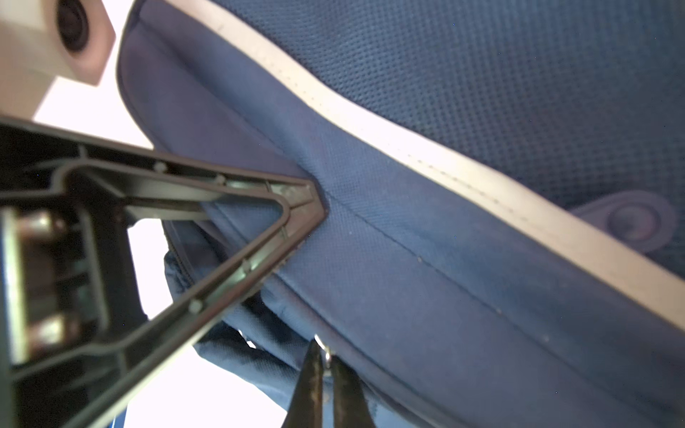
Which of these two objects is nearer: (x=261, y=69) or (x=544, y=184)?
(x=544, y=184)

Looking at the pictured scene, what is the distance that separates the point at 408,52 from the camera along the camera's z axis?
0.205ft

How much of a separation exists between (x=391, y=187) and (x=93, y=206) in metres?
0.083

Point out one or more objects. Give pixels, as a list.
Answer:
- silver ring (326,350)

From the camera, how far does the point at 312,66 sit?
7.3 centimetres

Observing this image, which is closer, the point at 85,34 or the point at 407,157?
the point at 407,157

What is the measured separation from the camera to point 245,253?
0.243ft

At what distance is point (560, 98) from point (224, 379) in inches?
9.97

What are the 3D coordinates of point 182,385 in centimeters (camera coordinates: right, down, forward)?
(-13.2, 13.8, 20.7)

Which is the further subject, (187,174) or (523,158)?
(187,174)

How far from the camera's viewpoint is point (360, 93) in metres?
0.069

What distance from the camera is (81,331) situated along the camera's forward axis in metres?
0.052

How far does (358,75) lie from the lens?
0.068 m

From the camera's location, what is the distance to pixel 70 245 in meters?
0.060

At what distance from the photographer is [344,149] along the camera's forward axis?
75 mm

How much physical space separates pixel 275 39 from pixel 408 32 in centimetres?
4.1

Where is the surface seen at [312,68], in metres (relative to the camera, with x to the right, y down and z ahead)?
(-0.007, -0.041, 0.073)
